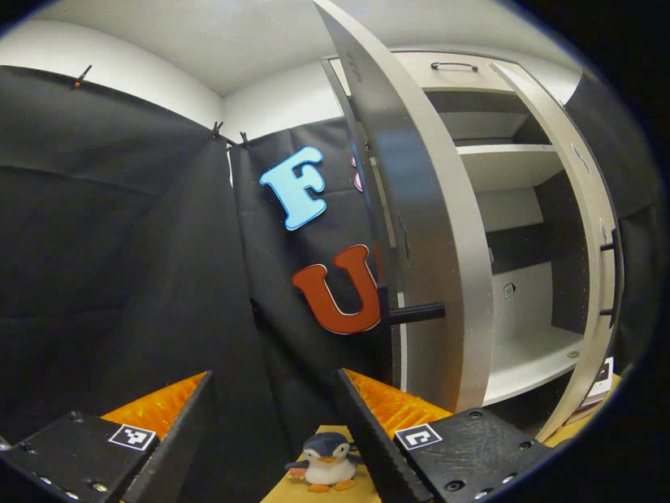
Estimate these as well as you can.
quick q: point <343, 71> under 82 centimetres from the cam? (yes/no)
yes
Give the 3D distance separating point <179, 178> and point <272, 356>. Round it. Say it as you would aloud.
eighty-four centimetres
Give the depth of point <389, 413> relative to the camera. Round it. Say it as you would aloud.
nine centimetres
